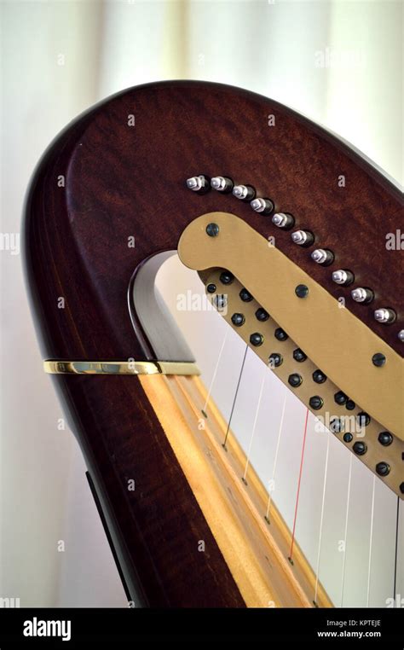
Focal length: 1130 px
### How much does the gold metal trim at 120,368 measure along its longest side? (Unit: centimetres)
14.4cm

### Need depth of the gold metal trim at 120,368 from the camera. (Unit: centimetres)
104.4cm

